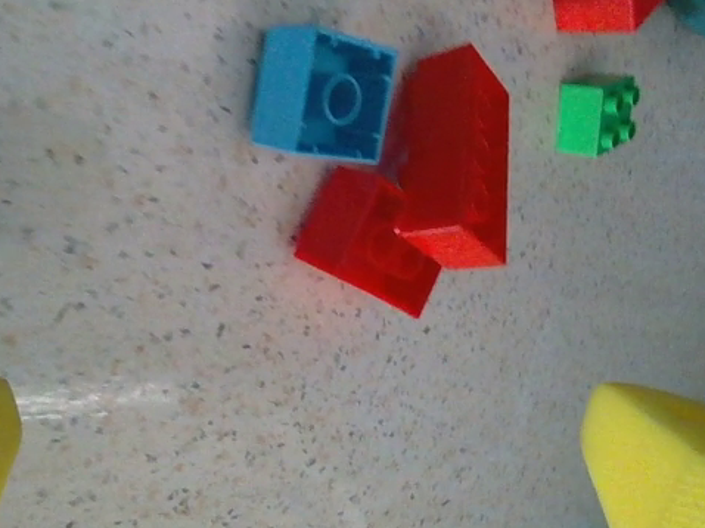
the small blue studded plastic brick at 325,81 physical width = 3.7 cm
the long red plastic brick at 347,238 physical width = 3.1 cm
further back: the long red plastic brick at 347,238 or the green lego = the green lego
